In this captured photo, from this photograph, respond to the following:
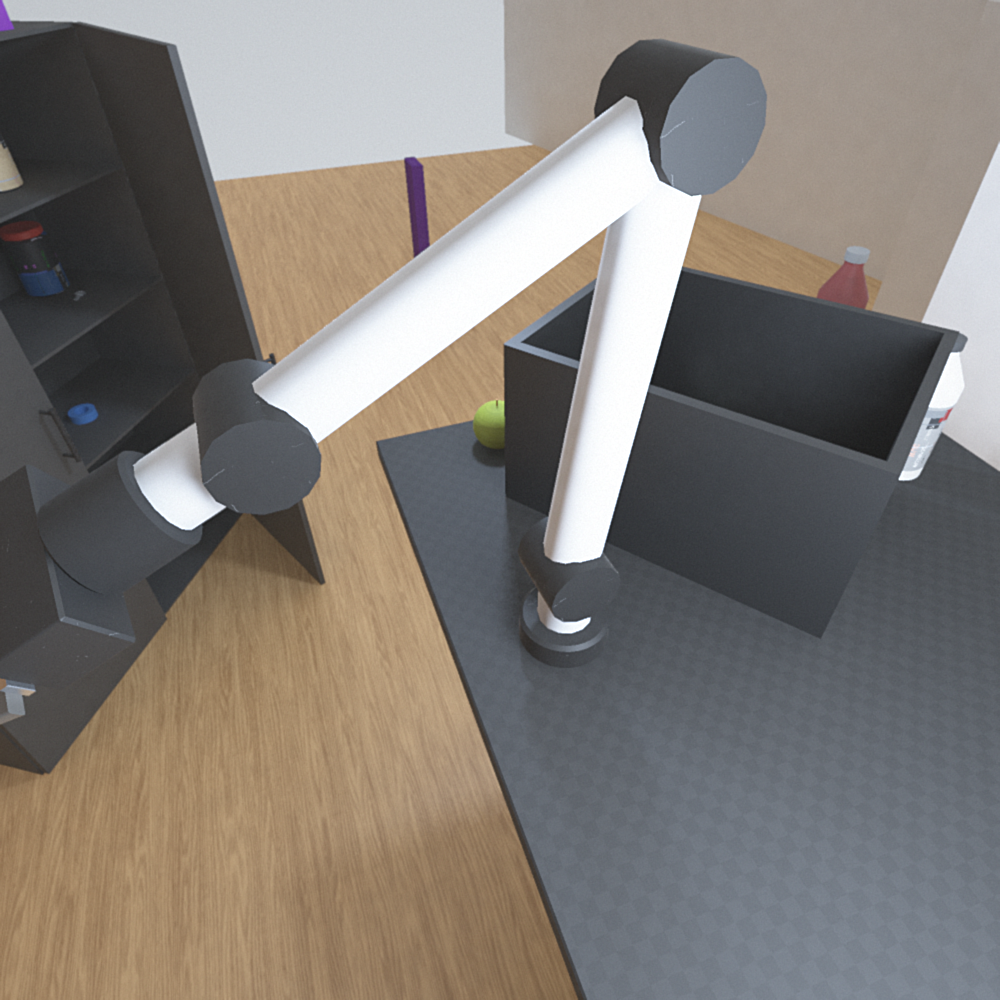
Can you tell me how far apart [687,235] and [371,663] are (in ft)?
4.480

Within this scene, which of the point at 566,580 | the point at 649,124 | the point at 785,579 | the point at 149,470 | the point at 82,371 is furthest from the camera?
the point at 82,371

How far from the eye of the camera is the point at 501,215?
39.5cm

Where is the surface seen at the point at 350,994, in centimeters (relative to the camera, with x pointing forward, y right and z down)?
(111.8, -24.8, 82.0)

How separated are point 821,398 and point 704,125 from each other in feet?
1.860

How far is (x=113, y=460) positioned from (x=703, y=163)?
1.306 feet

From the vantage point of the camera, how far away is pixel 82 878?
4.129ft

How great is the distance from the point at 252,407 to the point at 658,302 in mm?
272

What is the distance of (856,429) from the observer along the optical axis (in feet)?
2.796

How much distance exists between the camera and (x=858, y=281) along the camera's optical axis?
0.945m

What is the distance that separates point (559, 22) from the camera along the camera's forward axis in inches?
171.52

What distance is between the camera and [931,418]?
2.708 feet

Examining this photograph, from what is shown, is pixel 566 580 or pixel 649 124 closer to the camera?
pixel 649 124

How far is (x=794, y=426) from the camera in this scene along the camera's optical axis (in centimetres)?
89.9

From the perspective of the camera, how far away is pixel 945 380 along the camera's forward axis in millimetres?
799

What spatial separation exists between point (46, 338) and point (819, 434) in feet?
4.605

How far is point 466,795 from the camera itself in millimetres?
1365

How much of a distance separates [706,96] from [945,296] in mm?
1058

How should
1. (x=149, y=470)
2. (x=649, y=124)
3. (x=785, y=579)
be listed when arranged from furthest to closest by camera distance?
(x=785, y=579) > (x=149, y=470) > (x=649, y=124)

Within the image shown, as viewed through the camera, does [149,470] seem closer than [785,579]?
Yes

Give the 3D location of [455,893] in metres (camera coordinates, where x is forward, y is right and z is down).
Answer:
(1.230, -0.081, 0.718)

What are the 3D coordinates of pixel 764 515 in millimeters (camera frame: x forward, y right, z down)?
(657, 258, 15)

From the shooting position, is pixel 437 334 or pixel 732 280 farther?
pixel 732 280
